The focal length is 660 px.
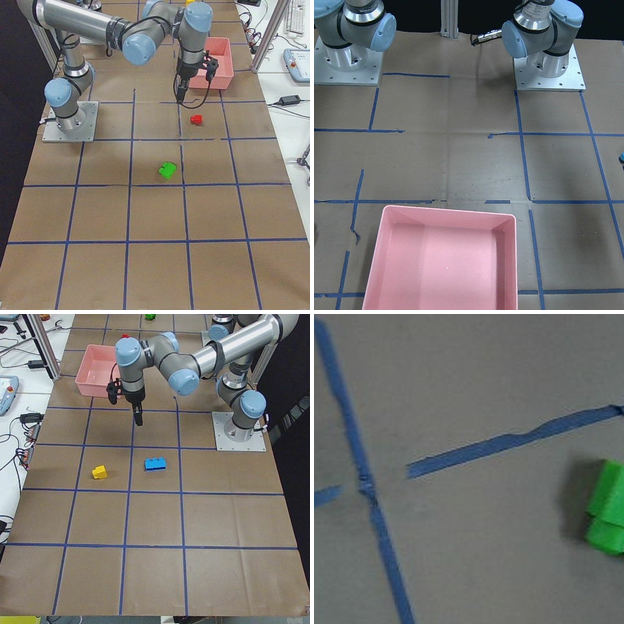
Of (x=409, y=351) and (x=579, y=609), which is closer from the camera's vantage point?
(x=409, y=351)

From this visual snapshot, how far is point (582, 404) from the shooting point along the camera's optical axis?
1.483ft

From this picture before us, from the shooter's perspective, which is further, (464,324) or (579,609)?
(579,609)

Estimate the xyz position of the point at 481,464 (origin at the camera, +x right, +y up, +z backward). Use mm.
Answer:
(8, 3, -448)

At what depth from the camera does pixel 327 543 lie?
0.44 m

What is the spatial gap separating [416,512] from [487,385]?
9.7 centimetres

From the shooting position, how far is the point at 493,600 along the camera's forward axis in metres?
0.46

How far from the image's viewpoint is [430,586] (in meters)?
0.45

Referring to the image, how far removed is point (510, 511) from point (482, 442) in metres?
0.05

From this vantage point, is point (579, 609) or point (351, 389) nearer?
point (351, 389)

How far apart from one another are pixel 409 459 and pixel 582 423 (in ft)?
0.39

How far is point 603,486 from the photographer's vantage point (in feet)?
1.46

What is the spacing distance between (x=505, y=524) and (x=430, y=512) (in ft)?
0.17

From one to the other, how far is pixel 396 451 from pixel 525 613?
14.6 centimetres

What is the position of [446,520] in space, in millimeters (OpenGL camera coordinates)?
(-15, -35, -449)

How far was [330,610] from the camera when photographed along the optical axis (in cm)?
44.6

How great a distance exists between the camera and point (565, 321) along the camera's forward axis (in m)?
0.44

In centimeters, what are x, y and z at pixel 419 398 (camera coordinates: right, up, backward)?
(-3.3, 4.6, -43.7)

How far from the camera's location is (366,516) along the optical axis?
441 mm

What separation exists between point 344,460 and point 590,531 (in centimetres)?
17.0

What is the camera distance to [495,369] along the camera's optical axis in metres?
0.44
